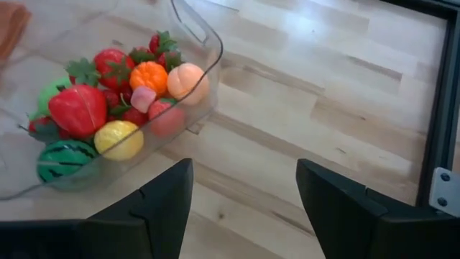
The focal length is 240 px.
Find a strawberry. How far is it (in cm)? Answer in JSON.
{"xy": [113, 65], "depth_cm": 30.1}
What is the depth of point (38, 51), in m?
0.376
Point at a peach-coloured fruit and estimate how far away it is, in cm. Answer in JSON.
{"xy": [187, 83], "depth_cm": 29.4}
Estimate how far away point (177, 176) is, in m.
0.084
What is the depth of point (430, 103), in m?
0.331
